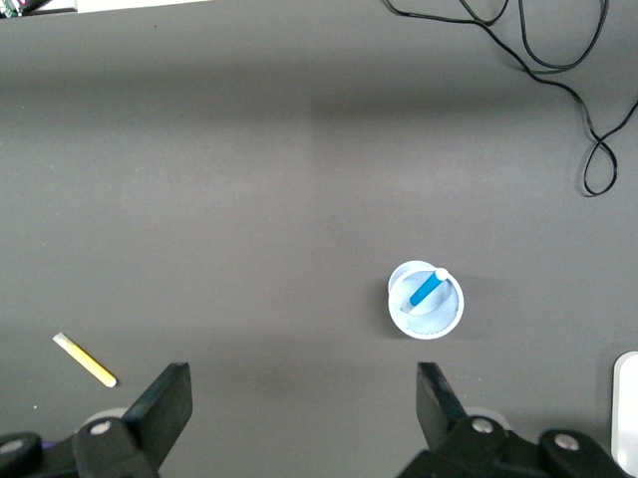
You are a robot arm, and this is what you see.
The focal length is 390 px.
### I'd like the distance from the camera to the spot at pixel (349, 152). Roughly is fine.
Approximately 58 cm.

### I'd like the distance from the camera to the spot at pixel (317, 186). Roughly is fine.
Approximately 58 cm.

### I'd like the distance from the camera to the spot at pixel (245, 50). Roughly is fine.
Approximately 59 cm.

### I'd like the distance from the camera to the spot at pixel (435, 262). Roughly is fine.
Approximately 56 cm.

### I'd like the distance from the camera to the spot at pixel (357, 283). Roughly is fine.
Approximately 58 cm.

### I'd like the distance from the camera to the spot at pixel (290, 325). Roughly is fine.
Approximately 60 cm.

### What distance is the spot at pixel (170, 440) from the camera at? Roughly is fine.
Approximately 13 cm.

